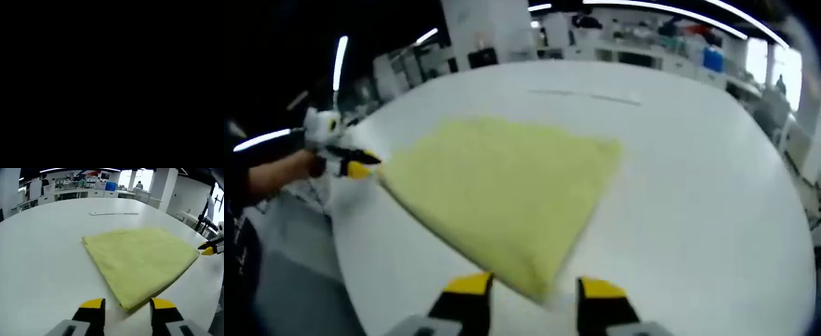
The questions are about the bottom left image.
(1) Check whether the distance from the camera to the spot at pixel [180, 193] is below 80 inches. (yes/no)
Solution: No.
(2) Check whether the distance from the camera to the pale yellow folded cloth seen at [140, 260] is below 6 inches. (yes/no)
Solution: No.
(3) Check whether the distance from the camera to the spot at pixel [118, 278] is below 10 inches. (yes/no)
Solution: Yes.
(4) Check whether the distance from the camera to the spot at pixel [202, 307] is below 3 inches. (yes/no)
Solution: No.
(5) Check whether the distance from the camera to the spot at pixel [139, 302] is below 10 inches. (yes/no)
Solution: Yes.
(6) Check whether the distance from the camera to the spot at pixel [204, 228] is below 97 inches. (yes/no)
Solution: Yes.
